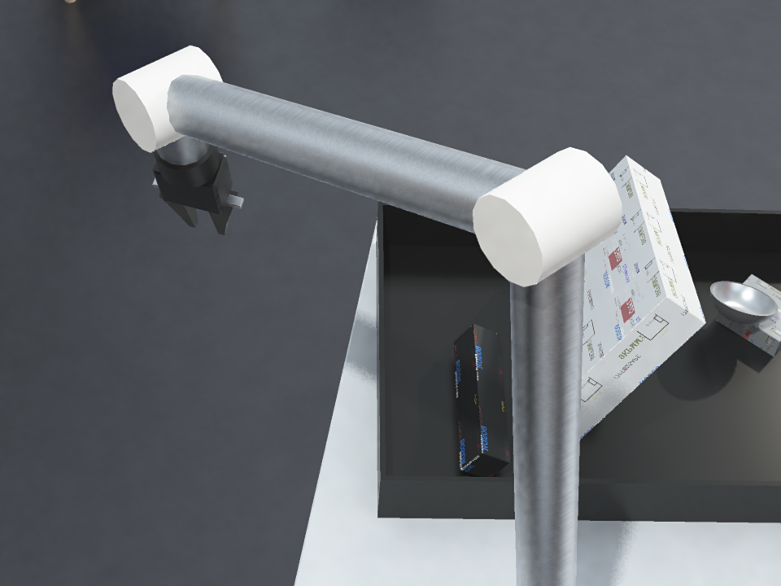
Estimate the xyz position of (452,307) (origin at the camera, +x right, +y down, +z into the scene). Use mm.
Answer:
(76, 17, 1627)

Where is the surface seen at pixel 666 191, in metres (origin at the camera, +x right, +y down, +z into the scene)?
(0.594, -0.218, 2.875)

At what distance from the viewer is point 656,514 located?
143.6 centimetres

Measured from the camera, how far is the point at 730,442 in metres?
1.515

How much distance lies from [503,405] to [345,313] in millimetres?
1150

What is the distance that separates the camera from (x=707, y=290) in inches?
65.45

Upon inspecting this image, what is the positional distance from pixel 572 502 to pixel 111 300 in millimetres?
1747

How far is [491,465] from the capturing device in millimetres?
1445

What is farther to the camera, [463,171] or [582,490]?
[582,490]

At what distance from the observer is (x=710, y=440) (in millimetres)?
1515

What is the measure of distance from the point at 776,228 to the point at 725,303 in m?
0.143

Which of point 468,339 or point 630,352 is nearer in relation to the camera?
point 630,352

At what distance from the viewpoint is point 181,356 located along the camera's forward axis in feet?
8.305

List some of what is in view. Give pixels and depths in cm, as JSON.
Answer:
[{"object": "bowl", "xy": [742, 303], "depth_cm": 160.7}]

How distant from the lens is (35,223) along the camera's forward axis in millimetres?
2735

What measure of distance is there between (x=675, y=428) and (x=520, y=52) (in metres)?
1.784

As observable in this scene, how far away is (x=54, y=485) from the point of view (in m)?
2.336

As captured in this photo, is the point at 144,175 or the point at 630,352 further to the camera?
the point at 144,175
